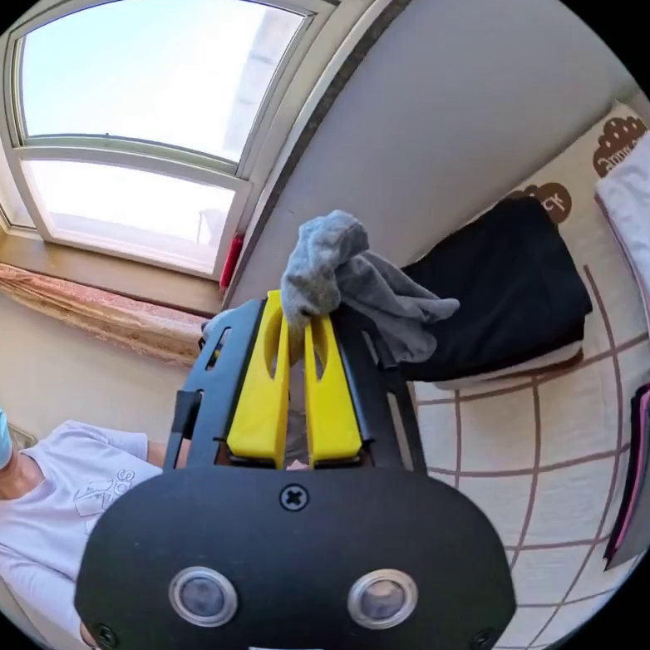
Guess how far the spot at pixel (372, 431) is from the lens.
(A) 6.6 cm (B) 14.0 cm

A

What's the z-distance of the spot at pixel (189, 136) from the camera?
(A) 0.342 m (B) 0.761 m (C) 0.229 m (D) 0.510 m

D

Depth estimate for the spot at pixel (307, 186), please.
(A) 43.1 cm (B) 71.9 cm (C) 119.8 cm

A

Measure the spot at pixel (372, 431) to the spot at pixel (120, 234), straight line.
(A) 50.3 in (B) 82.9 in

A

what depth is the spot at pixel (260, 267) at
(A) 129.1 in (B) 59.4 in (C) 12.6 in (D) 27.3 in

D

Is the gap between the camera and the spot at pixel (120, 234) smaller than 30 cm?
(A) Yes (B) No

B

